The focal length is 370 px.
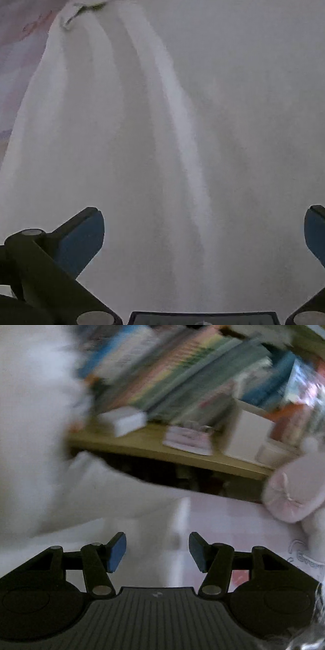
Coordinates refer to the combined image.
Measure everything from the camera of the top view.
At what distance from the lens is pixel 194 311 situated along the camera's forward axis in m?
0.169

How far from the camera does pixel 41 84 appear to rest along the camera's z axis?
0.288 m

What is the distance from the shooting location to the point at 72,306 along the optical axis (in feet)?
0.228

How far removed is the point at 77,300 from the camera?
0.071 m

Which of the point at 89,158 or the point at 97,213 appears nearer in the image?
the point at 97,213

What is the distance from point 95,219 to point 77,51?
20.6 cm

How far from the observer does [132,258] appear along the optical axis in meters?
0.189

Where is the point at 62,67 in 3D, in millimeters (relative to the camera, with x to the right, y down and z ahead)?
(-83, -76, 291)

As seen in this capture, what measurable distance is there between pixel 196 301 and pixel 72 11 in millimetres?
284

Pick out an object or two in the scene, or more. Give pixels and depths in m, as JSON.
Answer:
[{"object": "cream garment", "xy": [279, 77], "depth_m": 0.221}]

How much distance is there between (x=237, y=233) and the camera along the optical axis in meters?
0.179

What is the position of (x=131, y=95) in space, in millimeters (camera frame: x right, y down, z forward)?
(-21, -44, 248)

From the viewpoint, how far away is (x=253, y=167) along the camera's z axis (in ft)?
0.639

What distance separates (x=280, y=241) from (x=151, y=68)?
150 millimetres

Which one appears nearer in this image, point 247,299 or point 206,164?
point 247,299

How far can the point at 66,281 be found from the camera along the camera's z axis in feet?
0.256

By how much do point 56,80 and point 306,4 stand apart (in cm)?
20.6

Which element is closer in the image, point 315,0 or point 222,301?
point 222,301
